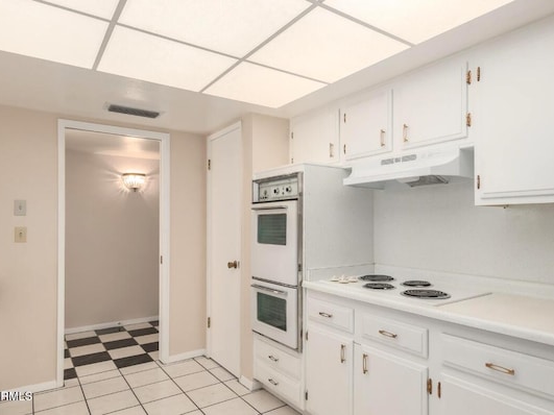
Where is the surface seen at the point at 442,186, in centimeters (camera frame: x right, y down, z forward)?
(107, -14, 230)

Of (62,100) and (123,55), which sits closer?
(123,55)

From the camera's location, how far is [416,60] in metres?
2.05

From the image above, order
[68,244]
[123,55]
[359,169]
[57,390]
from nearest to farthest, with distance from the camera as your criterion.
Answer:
[123,55] < [359,169] < [57,390] < [68,244]

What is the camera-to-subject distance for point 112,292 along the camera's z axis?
4.68m

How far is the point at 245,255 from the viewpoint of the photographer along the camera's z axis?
3067 mm

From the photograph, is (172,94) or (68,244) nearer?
(172,94)

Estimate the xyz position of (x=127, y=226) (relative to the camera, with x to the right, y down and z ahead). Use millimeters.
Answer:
(-1907, 248, 4793)

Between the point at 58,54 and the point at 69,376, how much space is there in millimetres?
2640

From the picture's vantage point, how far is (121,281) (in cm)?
474

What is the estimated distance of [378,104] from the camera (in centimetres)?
239

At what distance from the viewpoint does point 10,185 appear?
116 inches

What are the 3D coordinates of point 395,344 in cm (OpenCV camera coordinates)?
(60, 69, 182)

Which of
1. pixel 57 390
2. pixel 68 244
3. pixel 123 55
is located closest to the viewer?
pixel 123 55

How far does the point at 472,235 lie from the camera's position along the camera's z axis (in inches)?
83.6

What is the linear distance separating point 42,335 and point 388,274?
2.77 metres

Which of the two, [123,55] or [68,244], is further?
[68,244]

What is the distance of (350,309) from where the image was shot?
6.91 feet

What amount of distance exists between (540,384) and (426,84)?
5.18 ft

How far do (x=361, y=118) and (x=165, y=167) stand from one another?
78.9 inches

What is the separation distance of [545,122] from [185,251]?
10.1 feet

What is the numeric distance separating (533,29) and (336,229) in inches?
61.3

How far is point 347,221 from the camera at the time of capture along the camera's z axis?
262 centimetres
